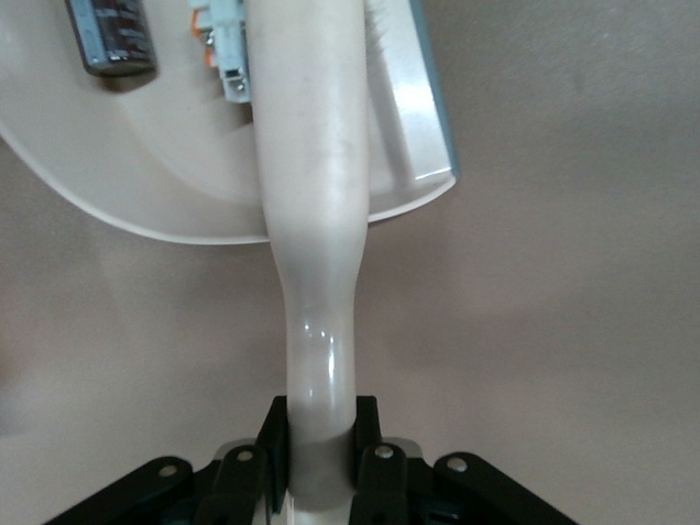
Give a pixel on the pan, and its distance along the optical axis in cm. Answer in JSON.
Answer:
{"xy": [164, 184], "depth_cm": 20.2}

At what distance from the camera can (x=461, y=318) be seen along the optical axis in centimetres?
20.4

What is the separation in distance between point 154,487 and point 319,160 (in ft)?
0.347

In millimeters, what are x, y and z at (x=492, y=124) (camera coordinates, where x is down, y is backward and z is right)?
(-58, -178, 60)

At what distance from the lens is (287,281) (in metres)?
0.153

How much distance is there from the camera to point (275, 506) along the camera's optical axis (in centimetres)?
12.5

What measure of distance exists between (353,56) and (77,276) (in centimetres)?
18.1

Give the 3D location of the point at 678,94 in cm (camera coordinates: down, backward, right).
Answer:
(-6.5, -16.3, 12.8)

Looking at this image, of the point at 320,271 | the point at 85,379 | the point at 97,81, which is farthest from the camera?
the point at 85,379

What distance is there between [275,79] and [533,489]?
0.231 metres

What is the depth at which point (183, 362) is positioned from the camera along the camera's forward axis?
0.734 feet

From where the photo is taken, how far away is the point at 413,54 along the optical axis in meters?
0.166

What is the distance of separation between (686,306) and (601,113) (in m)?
0.093

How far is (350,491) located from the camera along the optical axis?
142mm

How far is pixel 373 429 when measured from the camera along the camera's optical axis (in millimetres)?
132

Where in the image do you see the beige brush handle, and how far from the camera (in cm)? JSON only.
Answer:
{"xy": [312, 164], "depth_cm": 14.5}

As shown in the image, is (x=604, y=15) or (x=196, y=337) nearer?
(x=604, y=15)

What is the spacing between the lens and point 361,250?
0.158 m

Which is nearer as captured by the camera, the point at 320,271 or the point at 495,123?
the point at 320,271
